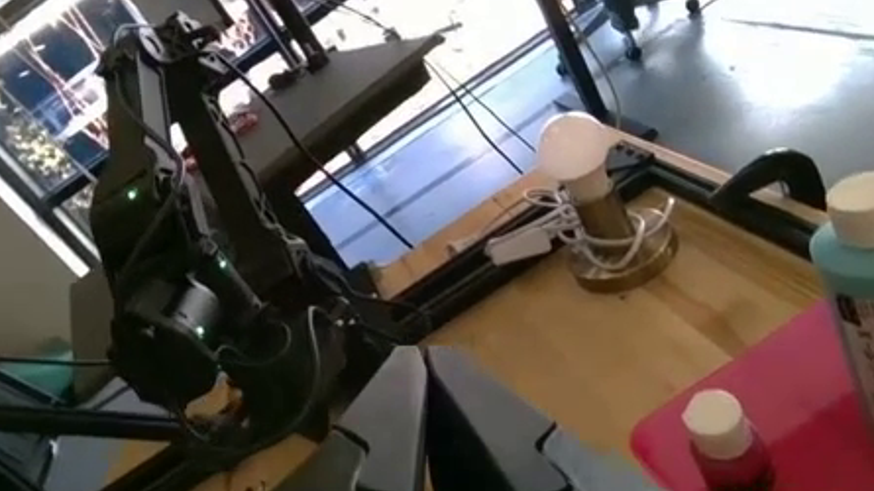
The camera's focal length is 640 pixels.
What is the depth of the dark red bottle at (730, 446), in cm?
29.6
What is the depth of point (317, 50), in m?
1.360
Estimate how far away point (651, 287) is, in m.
0.537
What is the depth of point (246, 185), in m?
0.632
